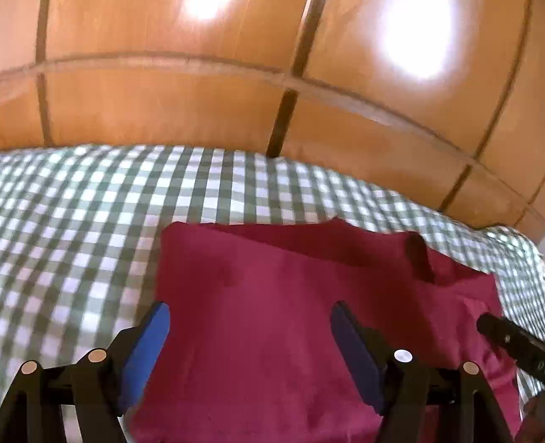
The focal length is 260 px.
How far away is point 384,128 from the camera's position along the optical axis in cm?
37.1

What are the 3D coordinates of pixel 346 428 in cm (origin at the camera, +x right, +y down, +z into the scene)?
(5.6, 14.2, 13.3)

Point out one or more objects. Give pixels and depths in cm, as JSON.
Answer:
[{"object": "wooden wardrobe", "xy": [166, 83], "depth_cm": 29.5}, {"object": "checked bed", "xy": [40, 231], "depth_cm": 19.9}]

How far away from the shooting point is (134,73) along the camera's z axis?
0.899 ft

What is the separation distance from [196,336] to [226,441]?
76 mm

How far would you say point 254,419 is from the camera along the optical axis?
5.04 inches

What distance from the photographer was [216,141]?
366mm

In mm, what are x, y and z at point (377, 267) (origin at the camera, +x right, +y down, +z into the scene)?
(116, 48, 266)

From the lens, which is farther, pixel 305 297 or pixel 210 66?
pixel 210 66

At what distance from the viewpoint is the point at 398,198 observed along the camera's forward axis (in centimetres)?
41.1

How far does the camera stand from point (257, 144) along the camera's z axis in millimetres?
377

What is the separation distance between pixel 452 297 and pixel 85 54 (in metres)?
0.565

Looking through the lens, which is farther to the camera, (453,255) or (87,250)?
(453,255)

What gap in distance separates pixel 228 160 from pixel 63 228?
228 millimetres

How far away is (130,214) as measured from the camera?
0.248 meters

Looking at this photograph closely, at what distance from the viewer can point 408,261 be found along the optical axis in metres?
0.287

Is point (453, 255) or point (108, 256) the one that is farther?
point (453, 255)

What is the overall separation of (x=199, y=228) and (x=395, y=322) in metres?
0.201
